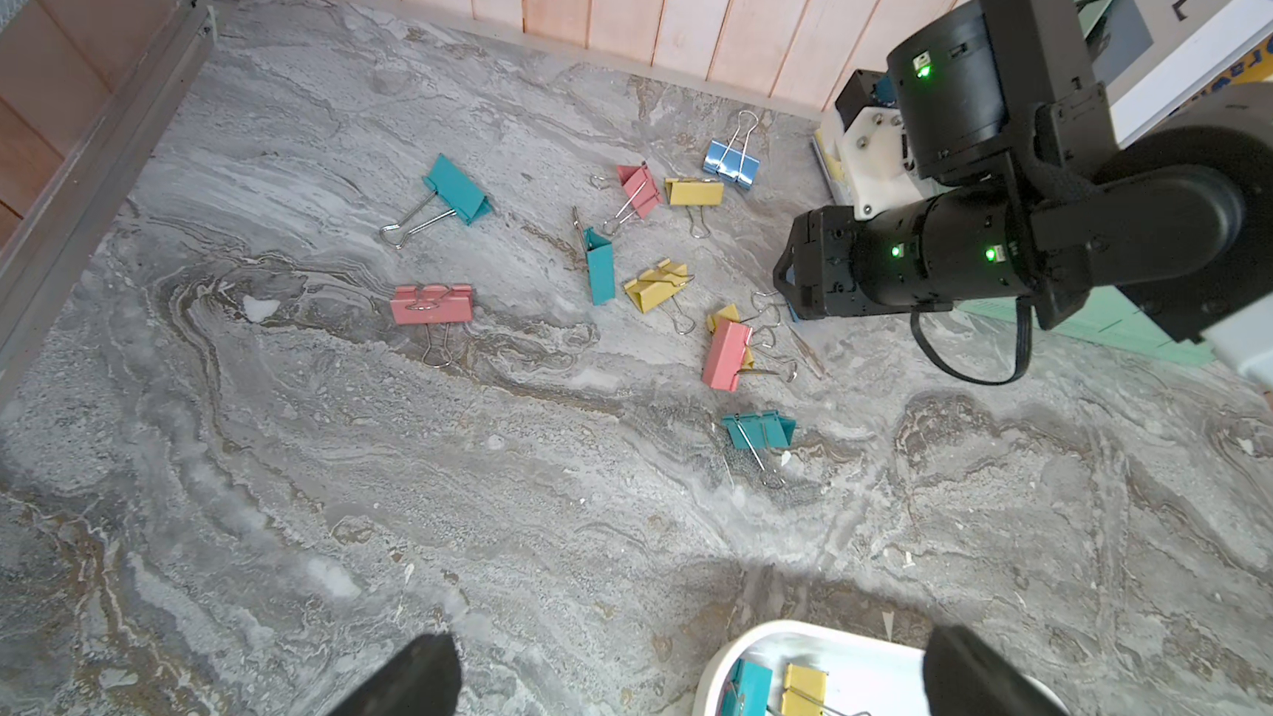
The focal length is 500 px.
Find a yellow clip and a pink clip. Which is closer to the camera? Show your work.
Yellow clip: at (661, 283), depth ≈ 40.3 cm
Pink clip: at (434, 304), depth ≈ 34.3 cm
Depths: 34.3 < 40.3
Closer: pink clip
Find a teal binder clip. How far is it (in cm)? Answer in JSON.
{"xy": [449, 184], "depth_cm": 39.6}
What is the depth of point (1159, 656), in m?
0.41
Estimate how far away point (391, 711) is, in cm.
7.6
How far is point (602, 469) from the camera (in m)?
0.35
